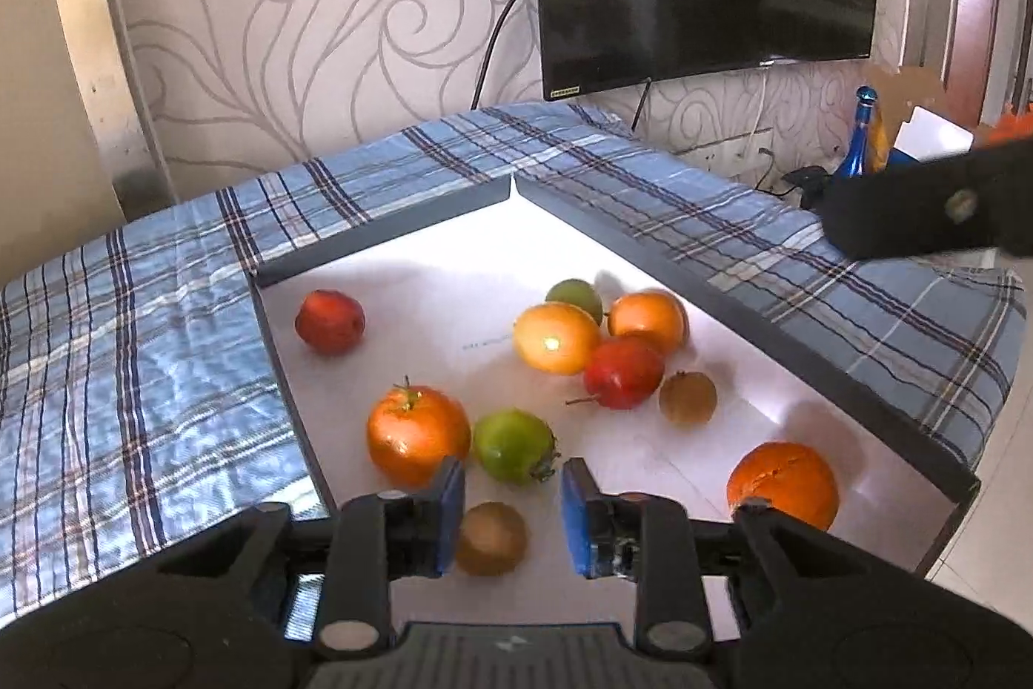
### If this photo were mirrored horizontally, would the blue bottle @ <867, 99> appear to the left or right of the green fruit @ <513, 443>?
Left.

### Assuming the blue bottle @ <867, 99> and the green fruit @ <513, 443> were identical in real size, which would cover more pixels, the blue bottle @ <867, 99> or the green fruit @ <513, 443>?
The green fruit.

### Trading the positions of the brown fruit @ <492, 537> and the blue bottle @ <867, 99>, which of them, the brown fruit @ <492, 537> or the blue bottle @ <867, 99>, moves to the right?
The brown fruit.

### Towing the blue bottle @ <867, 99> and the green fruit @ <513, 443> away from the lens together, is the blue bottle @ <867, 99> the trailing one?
No.

